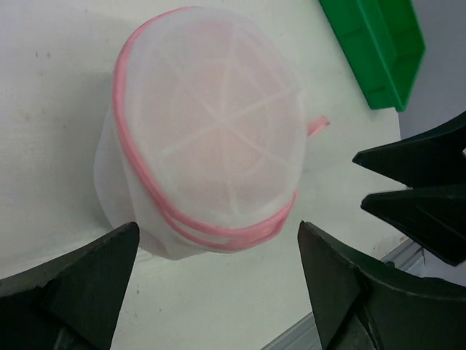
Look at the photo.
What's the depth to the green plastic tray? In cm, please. 64.4 centimetres
